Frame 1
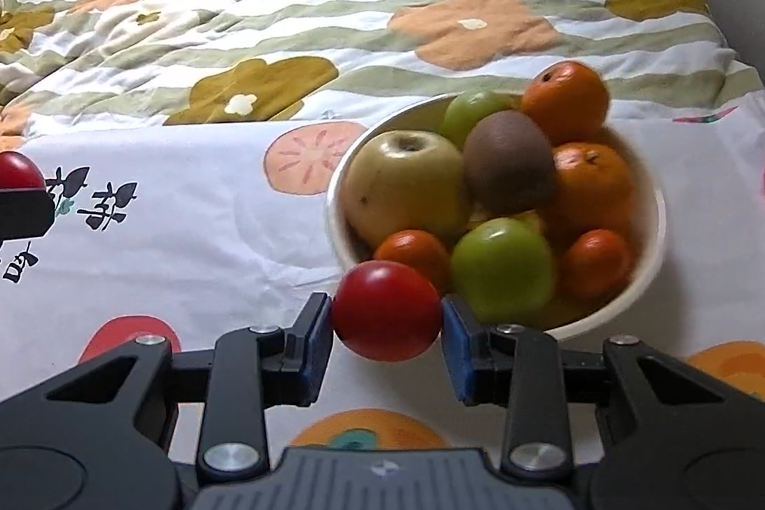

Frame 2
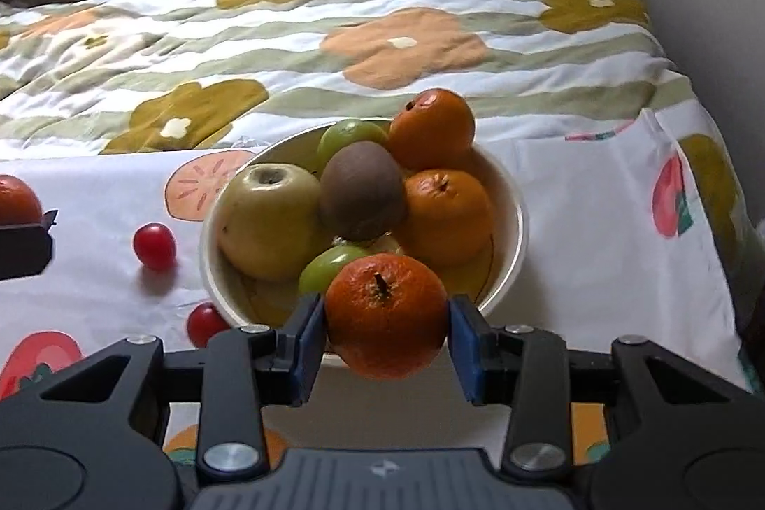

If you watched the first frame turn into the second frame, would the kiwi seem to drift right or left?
Left.
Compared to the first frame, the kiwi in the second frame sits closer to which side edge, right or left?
Left.
